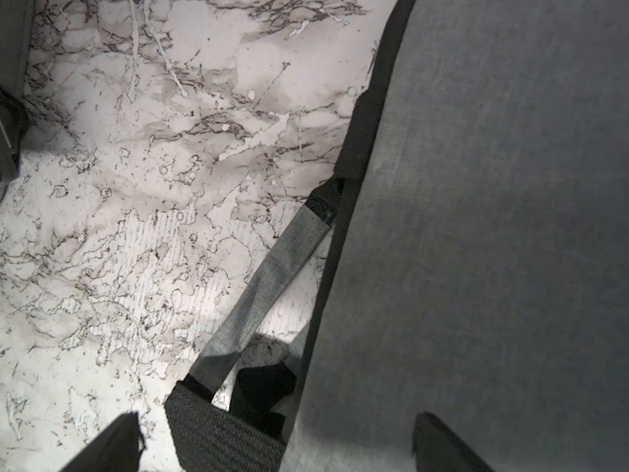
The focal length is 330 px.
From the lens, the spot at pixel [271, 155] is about 192 millimetres away.
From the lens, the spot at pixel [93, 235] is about 206 millimetres away.
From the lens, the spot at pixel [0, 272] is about 216 millimetres away.
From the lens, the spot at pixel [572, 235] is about 131 millimetres away.
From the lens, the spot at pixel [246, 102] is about 199 millimetres away.
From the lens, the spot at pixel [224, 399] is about 176 millimetres away.
